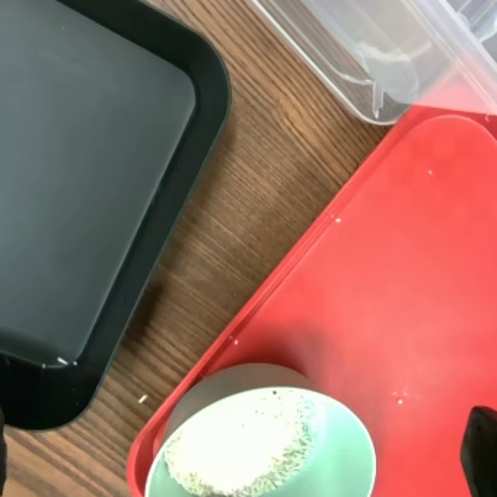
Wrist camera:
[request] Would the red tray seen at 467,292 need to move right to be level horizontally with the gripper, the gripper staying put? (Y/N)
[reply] N.
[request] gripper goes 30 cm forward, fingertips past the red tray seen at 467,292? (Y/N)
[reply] Y.
